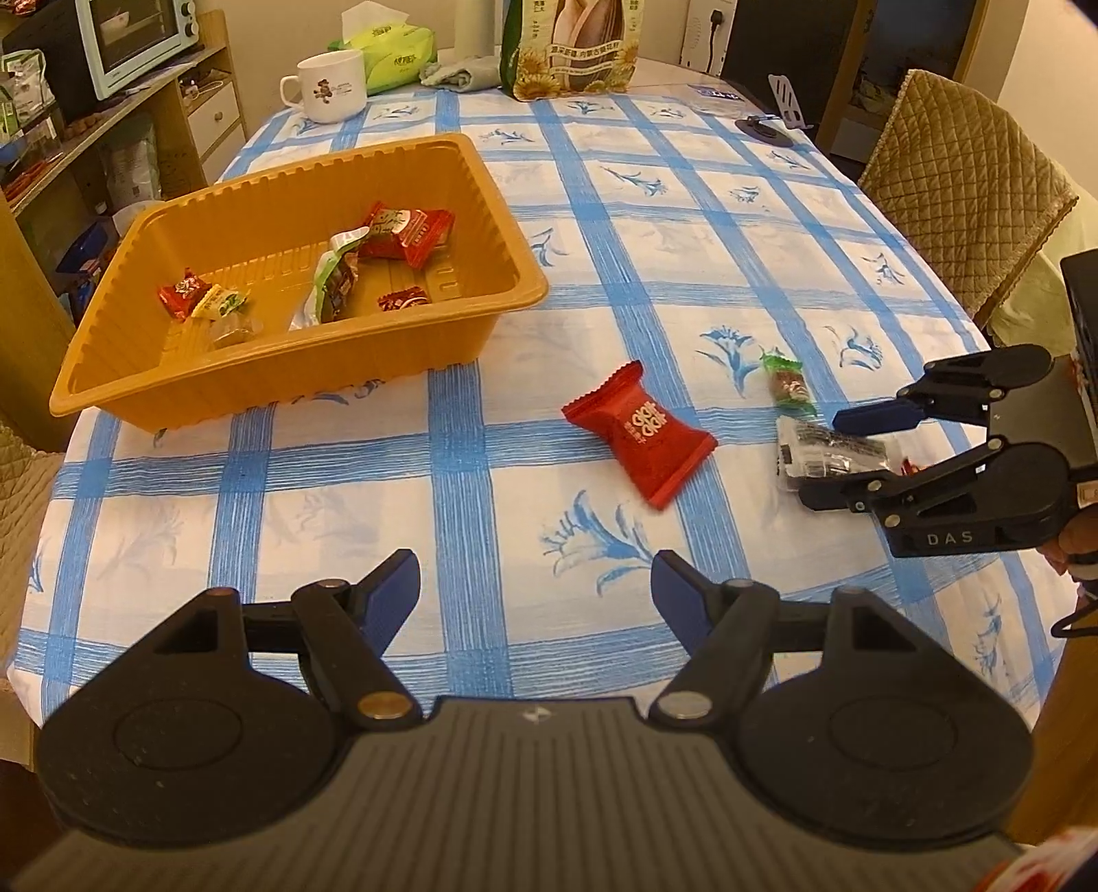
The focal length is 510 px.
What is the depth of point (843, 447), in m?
0.249
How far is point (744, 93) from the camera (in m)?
0.710
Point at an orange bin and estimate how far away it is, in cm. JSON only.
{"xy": [257, 233], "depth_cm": 33.4}
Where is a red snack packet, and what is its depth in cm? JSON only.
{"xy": [657, 450], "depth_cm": 24.3}
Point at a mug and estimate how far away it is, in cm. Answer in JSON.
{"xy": [329, 81], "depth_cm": 46.4}
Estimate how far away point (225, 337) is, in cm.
28.1
